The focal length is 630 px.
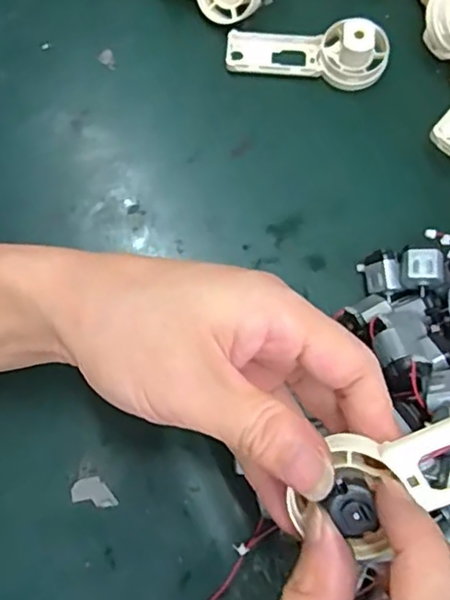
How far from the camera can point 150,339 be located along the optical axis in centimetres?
21.0

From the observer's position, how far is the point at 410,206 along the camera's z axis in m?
0.362

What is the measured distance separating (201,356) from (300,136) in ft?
0.675

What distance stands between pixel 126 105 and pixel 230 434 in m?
0.239

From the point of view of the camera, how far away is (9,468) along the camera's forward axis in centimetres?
31.7

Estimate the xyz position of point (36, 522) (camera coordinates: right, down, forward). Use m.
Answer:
(-0.095, 0.111, 0.310)

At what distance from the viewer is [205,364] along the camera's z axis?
21.0cm

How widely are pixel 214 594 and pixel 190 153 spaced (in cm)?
23.5

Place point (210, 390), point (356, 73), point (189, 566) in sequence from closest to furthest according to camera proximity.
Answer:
point (210, 390), point (189, 566), point (356, 73)

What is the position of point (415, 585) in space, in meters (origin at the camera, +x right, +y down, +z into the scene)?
(0.053, 0.080, 0.181)

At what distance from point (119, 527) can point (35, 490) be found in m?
0.047

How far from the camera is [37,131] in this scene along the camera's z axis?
1.205 feet

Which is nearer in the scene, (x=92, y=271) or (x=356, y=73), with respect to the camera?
(x=92, y=271)

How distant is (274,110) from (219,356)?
0.211m

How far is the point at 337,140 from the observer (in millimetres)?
372

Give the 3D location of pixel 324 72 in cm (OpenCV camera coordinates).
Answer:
(5.9, -13.6, 37.6)

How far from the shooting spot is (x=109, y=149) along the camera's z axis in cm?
36.5

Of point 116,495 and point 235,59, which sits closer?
point 116,495

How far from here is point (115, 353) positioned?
8.29 inches

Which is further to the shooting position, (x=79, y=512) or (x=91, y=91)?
(x=91, y=91)

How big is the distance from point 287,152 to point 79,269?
18.2 cm

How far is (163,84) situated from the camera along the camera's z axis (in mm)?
377

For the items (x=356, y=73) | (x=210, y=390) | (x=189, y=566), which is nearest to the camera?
(x=210, y=390)
